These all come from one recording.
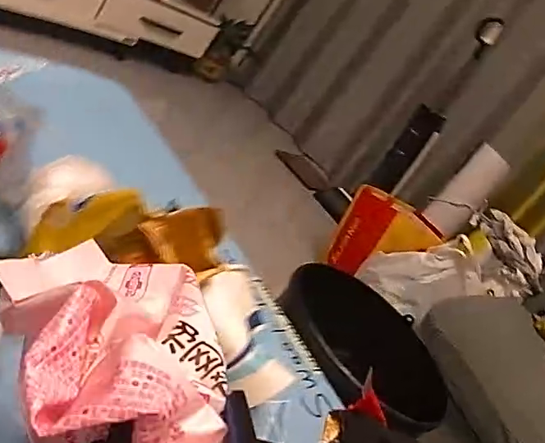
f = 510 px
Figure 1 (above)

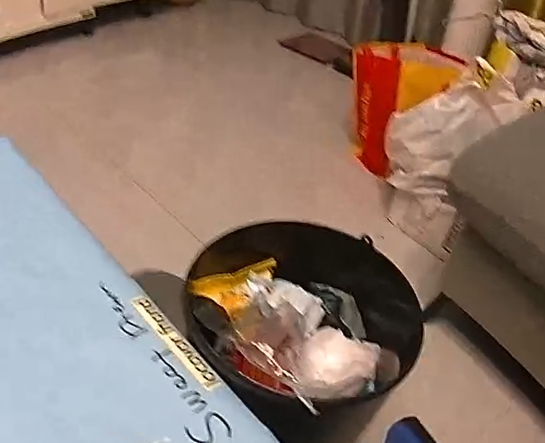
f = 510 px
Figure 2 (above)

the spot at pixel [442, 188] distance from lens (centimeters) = 111.8
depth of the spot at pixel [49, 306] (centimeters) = 40.2
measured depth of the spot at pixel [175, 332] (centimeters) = 40.7
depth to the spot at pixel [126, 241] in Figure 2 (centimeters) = 107.0
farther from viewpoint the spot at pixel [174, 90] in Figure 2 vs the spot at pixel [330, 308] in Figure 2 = spot at pixel [174, 90] in Figure 2
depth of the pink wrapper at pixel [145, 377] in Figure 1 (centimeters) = 10.1
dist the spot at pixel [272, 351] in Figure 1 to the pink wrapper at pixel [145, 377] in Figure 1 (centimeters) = 30.7
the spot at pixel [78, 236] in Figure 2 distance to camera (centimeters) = 47.2
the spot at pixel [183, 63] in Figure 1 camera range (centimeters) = 240.6
